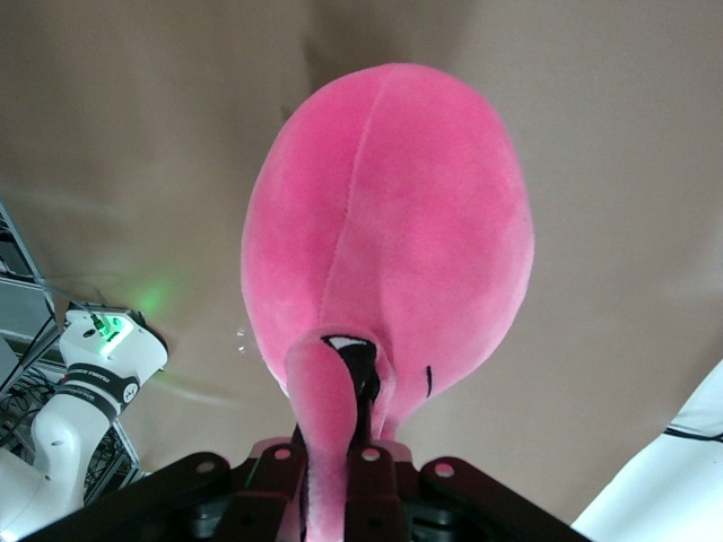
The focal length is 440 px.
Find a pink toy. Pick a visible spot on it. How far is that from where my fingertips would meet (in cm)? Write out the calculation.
Where the fingertips would meet: at (337, 441), depth ≈ 16.4 cm
Pink toy: at (388, 232), depth ≈ 15.3 cm
Ahead = object depth − fingertip depth = 15.3 − 16.4 = -1.1 cm
Right of the fingertips ≈ 1.8 cm
Down from the fingertips ≈ -7.7 cm
Straight-line distance = √(ahead² + right² + down²) = √((-1.1)² + 1.8² + (-7.7)²) = 8.0 cm
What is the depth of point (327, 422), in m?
0.12
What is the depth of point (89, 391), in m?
0.72
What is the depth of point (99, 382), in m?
0.73
